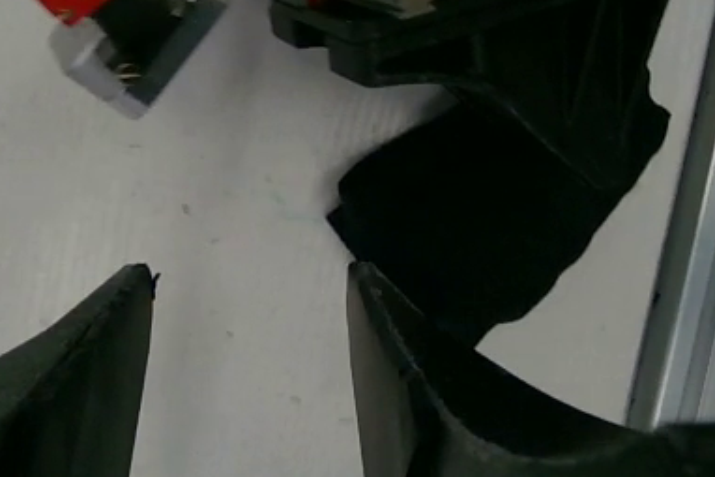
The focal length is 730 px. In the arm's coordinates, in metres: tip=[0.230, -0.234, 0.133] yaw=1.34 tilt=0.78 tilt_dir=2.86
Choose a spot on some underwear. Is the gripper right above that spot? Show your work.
Underwear: pixel (504, 201)
Going straight down, the gripper lands at: (247, 194)
Error right in the image ≈ 0.090 m
Error up in the image ≈ 0.000 m
Image right, in the arm's axes = (cos(yaw), sin(yaw)) = (cos(1.34), sin(1.34)) = (0.229, 0.973)
Image up, in the arm's axes = (-sin(yaw), cos(yaw)) = (-0.973, 0.229)
Move = error right * image right + error up * image up = 0.090 * (0.229, 0.973) + 0.000 * (-0.973, 0.229) = (0.021, 0.088) m
New position = tip + move = (0.230, -0.234) + (0.021, 0.088) = (0.251, -0.146) m
Length of the move = sqrt(0.021^2 + 0.088^2) = 0.090 m
Lined up (within 0.02 m)? 0.090 >= 0.02, so no
